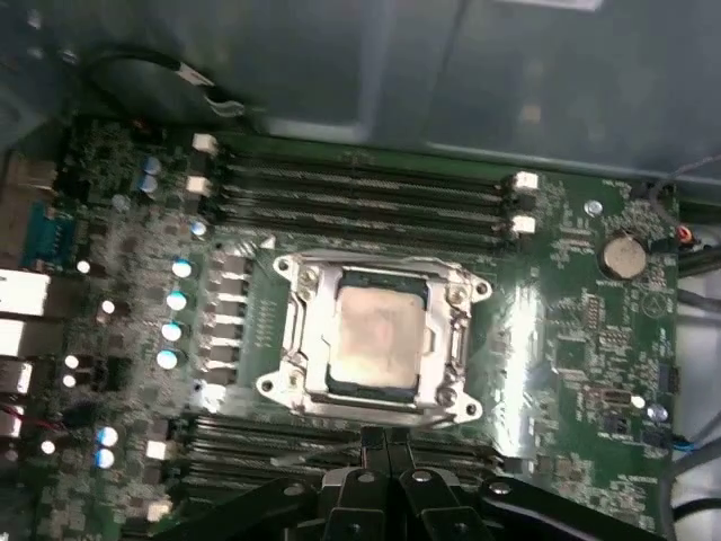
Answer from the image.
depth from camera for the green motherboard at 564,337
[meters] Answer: approximately 0.210 m
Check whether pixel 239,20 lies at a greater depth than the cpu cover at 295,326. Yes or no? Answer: no
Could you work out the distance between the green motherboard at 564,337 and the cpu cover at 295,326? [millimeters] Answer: approximately 126 mm
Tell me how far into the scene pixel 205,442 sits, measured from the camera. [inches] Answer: approximately 7.8 in
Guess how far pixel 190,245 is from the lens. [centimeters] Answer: approximately 21.1 cm
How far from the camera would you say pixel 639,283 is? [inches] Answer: approximately 8.4 in
